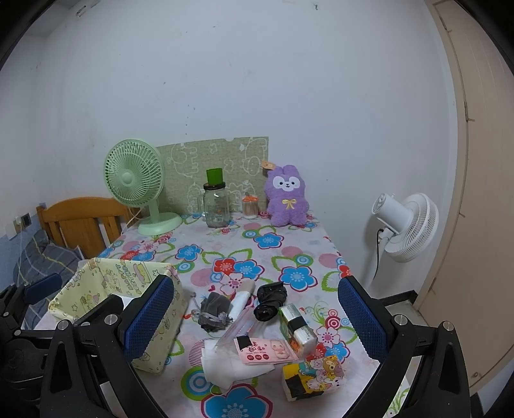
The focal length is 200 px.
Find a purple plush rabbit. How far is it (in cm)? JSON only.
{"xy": [284, 187], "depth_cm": 62.9}
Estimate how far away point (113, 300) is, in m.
0.110
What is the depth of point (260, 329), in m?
0.281
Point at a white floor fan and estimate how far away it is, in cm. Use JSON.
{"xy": [411, 222], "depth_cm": 56.2}
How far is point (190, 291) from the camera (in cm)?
36.4
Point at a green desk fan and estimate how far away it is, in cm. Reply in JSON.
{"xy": [132, 166], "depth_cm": 47.2}
